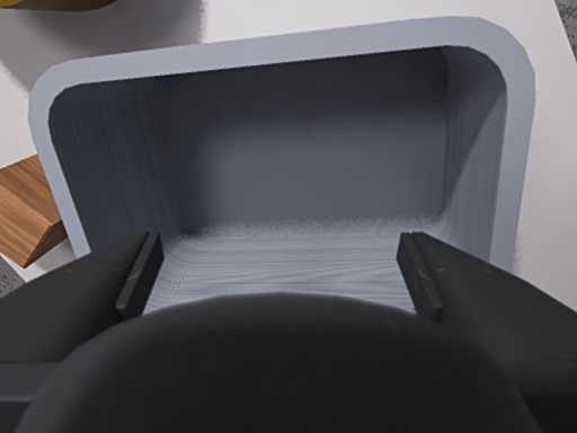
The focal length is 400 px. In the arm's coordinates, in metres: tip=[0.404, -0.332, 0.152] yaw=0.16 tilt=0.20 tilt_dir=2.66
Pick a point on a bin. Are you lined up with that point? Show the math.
Bin: pixel (293, 155)
Where the gripper would land: (313, 146)
Offset right in the picture ≈ -0.009 m
Offset up in the picture ≈ -0.004 m
Picture right, in the arm's axes = (cos(yaw), sin(yaw)) = (cos(0.16), sin(0.16)) = (0.987, 0.159)
Picture up, in the arm's axes = (-sin(yaw), cos(yaw)) = (-0.159, 0.987)
Move = offset right × picture right + offset up × picture up = -0.009 × (0.987, 0.159) + (-0.004) × (-0.159, 0.987) = (-0.008, -0.005) m
Target = tip + move = (0.404, -0.332) + (-0.008, -0.005) = (0.396, -0.337) m
Length of the move = √((-0.008)² + (-0.005)²) = 0.009 m
Lined up (within 0.02 m)? 0.009 < 0.02, so yes
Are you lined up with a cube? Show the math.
Cube: pixel (27, 213)
Where the gripper would land: (313, 146)
Offset right in the picture ≈ -0.125 m
Offset up in the picture ≈ -0.027 m
Picture right, in the arm's axes = (cos(yaw), sin(yaw)) = (cos(0.16), sin(0.16)) = (0.987, 0.159)
Picture up, in the arm's axes = (-sin(yaw), cos(yaw)) = (-0.159, 0.987)
Move = offset right × picture right + offset up × picture up = -0.125 × (0.987, 0.159) + (-0.027) × (-0.159, 0.987) = (-0.119, -0.047) m
Target = tip + move = (0.404, -0.332) + (-0.119, -0.047) = (0.285, -0.379) m
Length of the move = √((-0.119)² + (-0.047)²) = 0.128 m
Lined up (within 0.02 m)? 0.128 ≥ 0.02, so no
